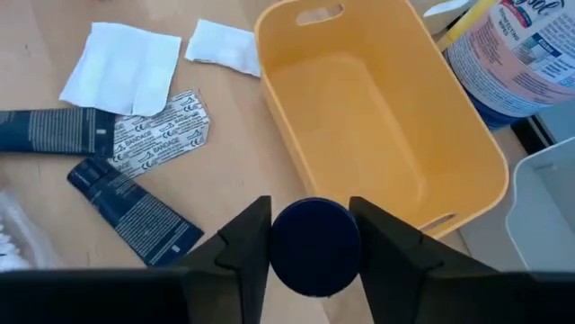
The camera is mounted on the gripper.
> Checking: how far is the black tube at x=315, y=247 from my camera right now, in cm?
8.5
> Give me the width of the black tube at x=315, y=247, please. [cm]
2.7
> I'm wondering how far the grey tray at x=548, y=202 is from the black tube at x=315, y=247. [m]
0.352
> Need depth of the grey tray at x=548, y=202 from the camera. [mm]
309
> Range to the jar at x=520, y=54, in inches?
8.0
